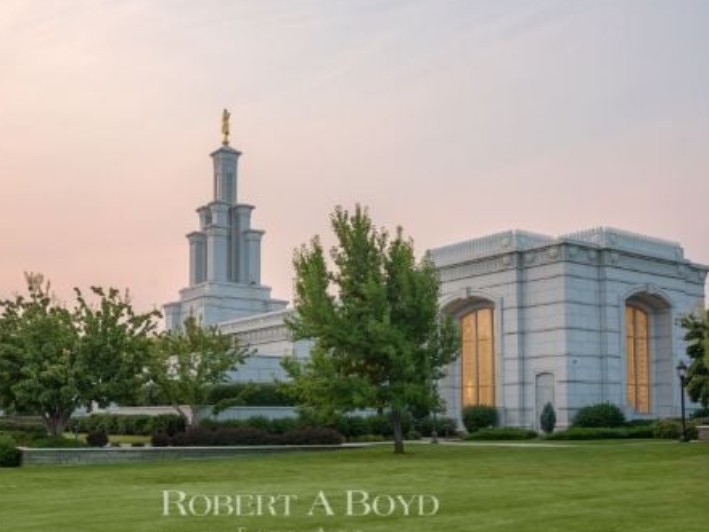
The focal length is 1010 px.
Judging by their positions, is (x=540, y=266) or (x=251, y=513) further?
(x=540, y=266)

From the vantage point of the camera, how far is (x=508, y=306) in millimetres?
48668

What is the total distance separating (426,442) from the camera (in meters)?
42.4

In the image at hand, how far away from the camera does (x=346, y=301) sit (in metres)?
33.4

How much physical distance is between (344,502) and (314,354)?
15882 millimetres

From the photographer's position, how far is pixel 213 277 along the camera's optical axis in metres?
76.4

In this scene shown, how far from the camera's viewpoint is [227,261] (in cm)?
7741

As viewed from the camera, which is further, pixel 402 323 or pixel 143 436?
pixel 143 436

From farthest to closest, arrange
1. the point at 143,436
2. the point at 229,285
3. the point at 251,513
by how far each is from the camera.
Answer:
the point at 229,285 → the point at 143,436 → the point at 251,513

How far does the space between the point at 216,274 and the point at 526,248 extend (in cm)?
3375

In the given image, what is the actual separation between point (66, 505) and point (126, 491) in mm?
2700

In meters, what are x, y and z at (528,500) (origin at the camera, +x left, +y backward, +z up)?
(-2.88, -17.09, -3.90)

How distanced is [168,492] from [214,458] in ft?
43.6

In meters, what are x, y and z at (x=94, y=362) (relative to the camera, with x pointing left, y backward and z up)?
(8.70, -33.49, -3.23)

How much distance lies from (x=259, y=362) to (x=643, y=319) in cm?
2076

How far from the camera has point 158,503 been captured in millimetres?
17190

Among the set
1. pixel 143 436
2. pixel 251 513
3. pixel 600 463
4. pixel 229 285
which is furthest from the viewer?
pixel 229 285

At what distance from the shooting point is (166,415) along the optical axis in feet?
136

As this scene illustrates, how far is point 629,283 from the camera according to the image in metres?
48.9

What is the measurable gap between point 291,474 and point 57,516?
9.01 m

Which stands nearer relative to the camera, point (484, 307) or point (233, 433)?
point (233, 433)

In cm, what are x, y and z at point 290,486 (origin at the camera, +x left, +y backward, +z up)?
(130, -2050, -445)

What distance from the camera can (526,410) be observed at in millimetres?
47795
